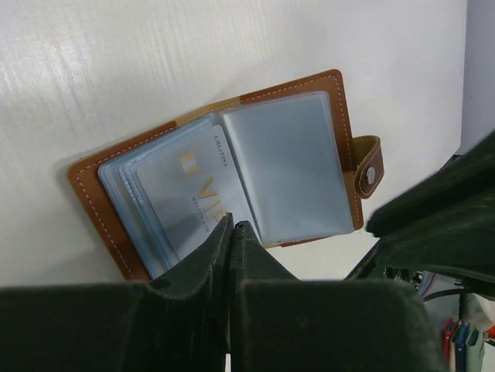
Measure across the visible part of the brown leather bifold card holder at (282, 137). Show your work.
Physical span ≈ 15.5 cm
Edge pixels: (92, 221), (379, 140)
Apparent span = √((379 - 92)² + (221 - 140)²) = 298 px
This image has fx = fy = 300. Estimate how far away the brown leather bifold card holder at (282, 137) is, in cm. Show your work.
Distance = focal length · physical span / apparent span = 300 · 15.5 / 298 = 15.6 cm
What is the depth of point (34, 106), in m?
0.116
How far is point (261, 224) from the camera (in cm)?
19.2
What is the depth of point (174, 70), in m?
0.154
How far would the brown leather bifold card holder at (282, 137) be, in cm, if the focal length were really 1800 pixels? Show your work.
Distance = focal length · physical span / apparent span = 1800 · 15.5 / 298 = 93.6 cm
